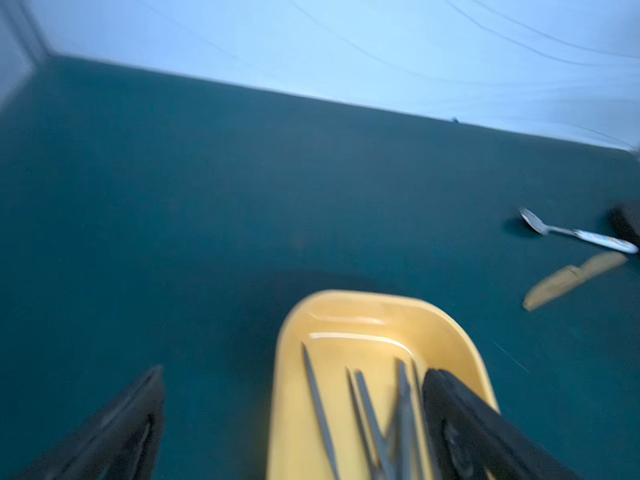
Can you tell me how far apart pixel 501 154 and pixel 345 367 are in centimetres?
47.7

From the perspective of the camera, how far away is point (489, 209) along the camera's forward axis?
17.01 inches

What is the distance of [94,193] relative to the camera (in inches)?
11.57

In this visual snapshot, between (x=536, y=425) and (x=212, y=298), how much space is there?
33.5cm

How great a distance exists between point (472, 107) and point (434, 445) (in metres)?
0.587

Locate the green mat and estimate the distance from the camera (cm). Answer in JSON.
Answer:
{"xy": [208, 209], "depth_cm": 31.7}

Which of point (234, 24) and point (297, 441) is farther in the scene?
point (234, 24)

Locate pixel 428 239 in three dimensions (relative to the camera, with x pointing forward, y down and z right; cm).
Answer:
(37.3, -0.1, 14.2)

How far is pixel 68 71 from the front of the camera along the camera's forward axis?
0.390m

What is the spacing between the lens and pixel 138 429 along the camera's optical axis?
0.077 metres

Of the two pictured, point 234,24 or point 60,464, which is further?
point 234,24

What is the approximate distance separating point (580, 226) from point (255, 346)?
1.708 feet

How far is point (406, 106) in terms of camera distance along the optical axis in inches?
20.51

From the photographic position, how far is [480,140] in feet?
1.730

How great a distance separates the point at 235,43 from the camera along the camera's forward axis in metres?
0.422

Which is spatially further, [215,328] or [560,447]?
[560,447]

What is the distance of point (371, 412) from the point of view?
244 millimetres

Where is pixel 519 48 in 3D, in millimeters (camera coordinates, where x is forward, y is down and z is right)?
(460, -293, 323)
